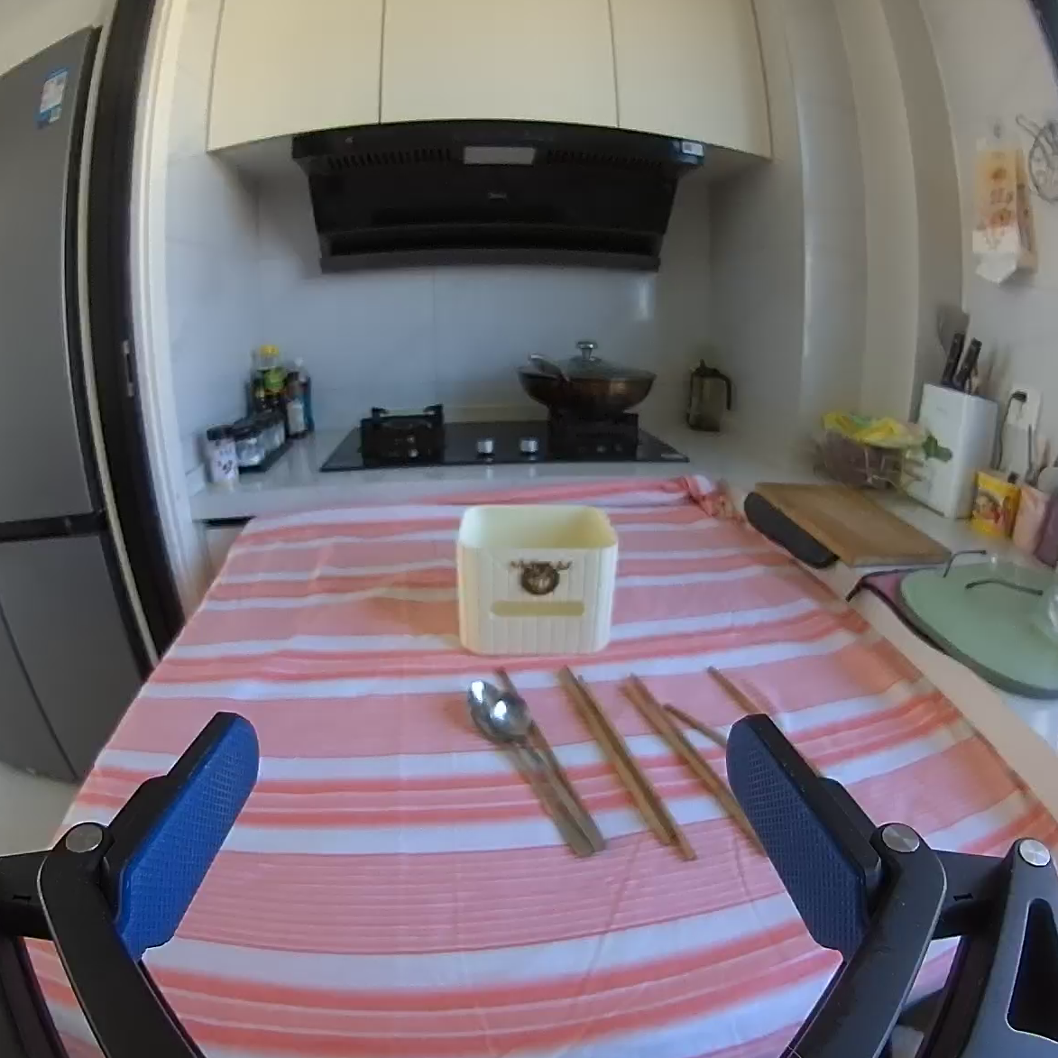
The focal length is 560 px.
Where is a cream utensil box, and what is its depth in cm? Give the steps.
Position in the image: (532, 566)
Edge pixels: (457, 579), (614, 579)
Apparent span = 614 − 457 = 157 px
Physical span ≈ 15.8 cm
Depth = focal length × physical span / apparent span = 560 × 15.8 / 157 = 56.4 cm
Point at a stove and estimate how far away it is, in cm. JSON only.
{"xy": [387, 440], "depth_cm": 117.3}
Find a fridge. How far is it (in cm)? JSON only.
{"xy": [32, 631], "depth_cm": 97.4}
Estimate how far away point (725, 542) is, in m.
0.844
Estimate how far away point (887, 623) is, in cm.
54.4
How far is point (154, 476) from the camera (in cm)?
86.0
